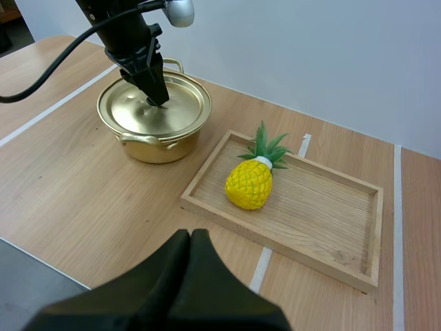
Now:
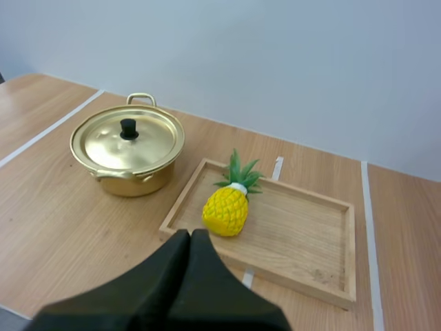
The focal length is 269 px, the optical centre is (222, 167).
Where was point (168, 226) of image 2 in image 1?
[190, 195]
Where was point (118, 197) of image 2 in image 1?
[142, 163]
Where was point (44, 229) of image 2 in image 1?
[70, 189]
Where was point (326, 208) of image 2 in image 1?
[353, 190]
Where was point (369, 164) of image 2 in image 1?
[403, 148]
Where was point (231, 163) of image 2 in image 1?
[258, 135]
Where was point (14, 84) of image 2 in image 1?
[43, 45]
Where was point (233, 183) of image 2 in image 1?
[258, 157]
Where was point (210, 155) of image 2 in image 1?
[236, 127]
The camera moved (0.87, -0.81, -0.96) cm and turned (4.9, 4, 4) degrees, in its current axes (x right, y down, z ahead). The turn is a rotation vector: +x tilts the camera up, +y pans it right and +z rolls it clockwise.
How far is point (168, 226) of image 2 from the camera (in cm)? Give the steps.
Match in image 1: (190, 195)
Lens distortion: small
Without the rotation = (190, 195) rotated by (-4.9, -4, -4) degrees = (173, 222)
Parallax in x = 173 - 168 = 5 px, too small to triangulate
Estimated depth ~ 37.7 cm
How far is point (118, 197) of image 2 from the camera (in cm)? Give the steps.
Match in image 1: (142, 163)
Lens distortion: small
Without the rotation = (142, 163) rotated by (-4.9, -4, -4) degrees = (122, 193)
Parallax in x = 122 - 118 = 4 px, too small to triangulate
Estimated depth ~ 42.6 cm
